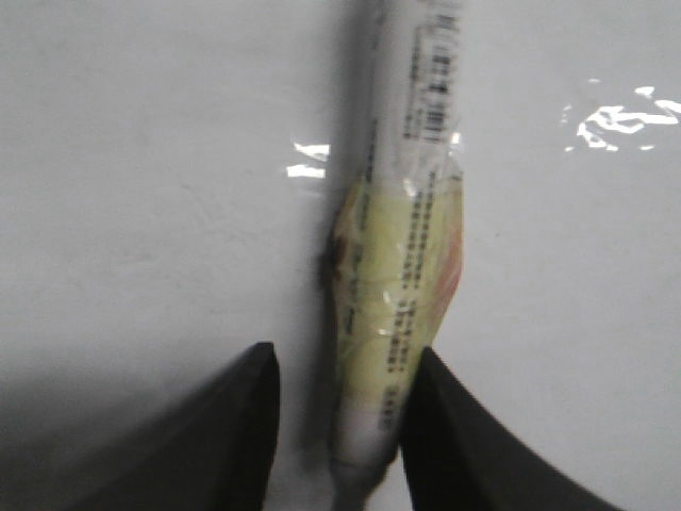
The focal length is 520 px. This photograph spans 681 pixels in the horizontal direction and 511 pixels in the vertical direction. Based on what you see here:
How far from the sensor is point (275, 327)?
0.117 metres

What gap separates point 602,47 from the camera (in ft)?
0.389

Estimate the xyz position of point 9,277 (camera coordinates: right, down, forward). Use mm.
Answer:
(-66, 9, 105)

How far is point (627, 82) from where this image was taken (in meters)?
0.121

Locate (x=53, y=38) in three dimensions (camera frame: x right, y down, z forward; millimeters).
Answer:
(-53, -36, 98)

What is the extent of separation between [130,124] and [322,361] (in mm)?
65

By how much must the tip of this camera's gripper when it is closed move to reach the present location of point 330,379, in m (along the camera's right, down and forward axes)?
(-0.002, 0.001, 0.006)

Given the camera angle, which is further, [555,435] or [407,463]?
[555,435]

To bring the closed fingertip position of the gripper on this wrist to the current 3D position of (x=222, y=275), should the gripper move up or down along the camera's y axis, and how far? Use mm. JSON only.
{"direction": "up", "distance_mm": 24}

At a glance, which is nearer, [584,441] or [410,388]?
[410,388]

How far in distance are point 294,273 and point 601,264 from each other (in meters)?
0.076

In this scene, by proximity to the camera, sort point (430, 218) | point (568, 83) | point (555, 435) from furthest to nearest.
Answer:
point (555, 435) → point (568, 83) → point (430, 218)

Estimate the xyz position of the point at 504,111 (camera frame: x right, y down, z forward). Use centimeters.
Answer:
(3.6, -2.7, 11.7)

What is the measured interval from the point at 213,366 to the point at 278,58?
2.65 inches

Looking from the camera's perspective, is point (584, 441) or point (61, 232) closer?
point (61, 232)

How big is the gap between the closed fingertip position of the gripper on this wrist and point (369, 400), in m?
0.020

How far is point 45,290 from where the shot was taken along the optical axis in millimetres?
107

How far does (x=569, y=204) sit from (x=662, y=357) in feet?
0.172

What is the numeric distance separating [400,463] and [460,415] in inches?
2.16

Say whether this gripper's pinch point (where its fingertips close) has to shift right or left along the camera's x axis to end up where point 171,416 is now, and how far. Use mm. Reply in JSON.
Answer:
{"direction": "left", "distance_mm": 37}

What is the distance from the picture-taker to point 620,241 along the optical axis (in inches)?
5.13

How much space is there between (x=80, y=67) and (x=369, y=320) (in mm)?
72

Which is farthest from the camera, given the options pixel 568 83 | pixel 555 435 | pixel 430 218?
pixel 555 435

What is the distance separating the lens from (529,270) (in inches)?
5.00

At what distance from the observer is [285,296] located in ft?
0.381

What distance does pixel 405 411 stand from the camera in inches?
4.04

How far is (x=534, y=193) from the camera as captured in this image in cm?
12.3
